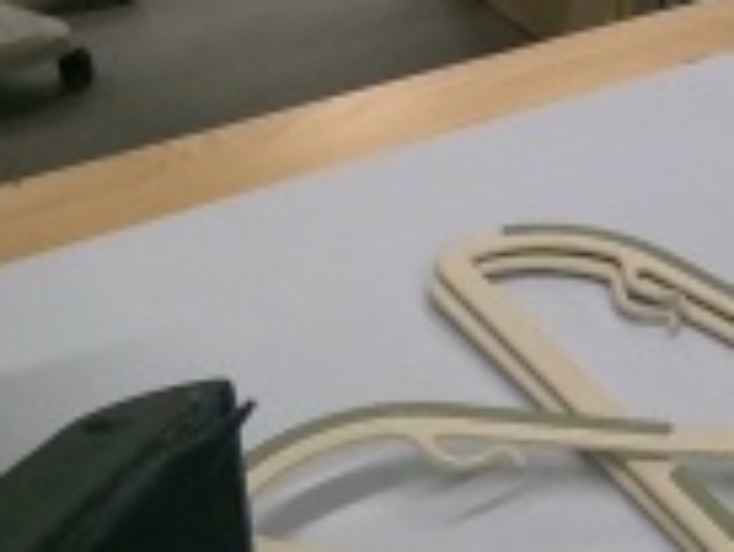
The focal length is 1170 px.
By what amount is the surface at (72, 61) deeper than the surface at (377, 426)? Give it in mm. Use a full sentence.

The distance from the camera to the surface at (72, 61) exceeds that to the surface at (377, 426) by 1618 millimeters.

From where this photo was taken, how far away is the surface at (458, 447)? Give it in mm. Use a full sentence.

The scene depth at the surface at (458, 447) is 342 millimeters.

How far does the surface at (709, 238) sit from the surface at (227, 372)? Give it in mm. Use a full sentence.

The surface at (227, 372) and the surface at (709, 238) are 177 millimeters apart.

Depth reading at the surface at (709, 238)? Give it in mm. Use a full sentence.

In this image, the depth of the surface at (709, 238) is roughly 420 millimeters.

